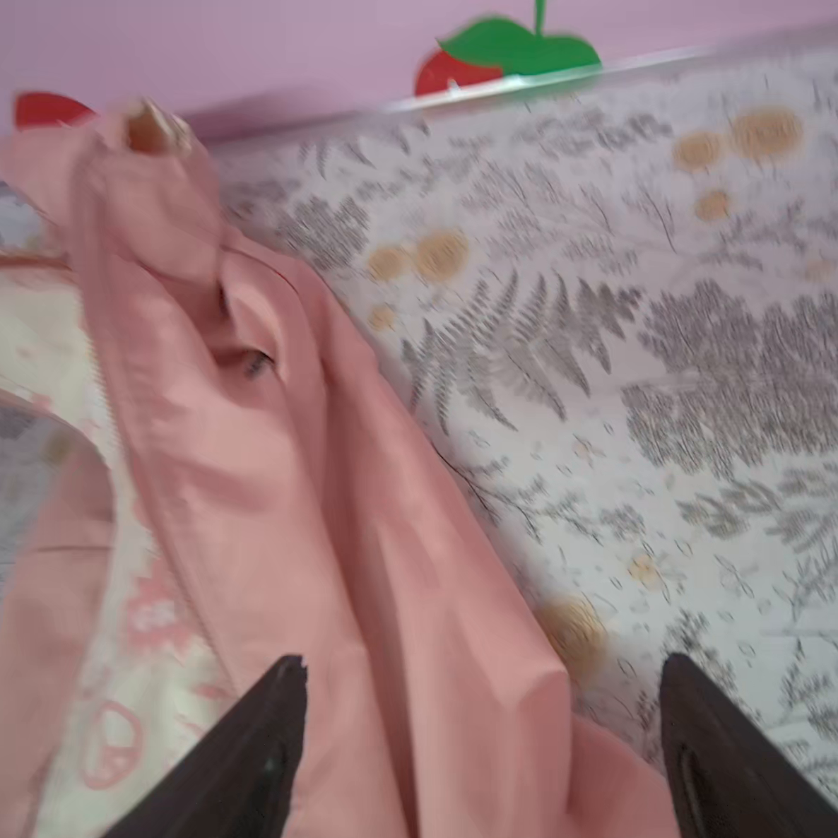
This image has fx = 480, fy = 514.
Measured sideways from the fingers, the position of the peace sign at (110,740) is 0.155 meters left.
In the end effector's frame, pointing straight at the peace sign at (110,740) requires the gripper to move down.
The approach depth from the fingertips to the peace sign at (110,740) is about 0.060 meters.
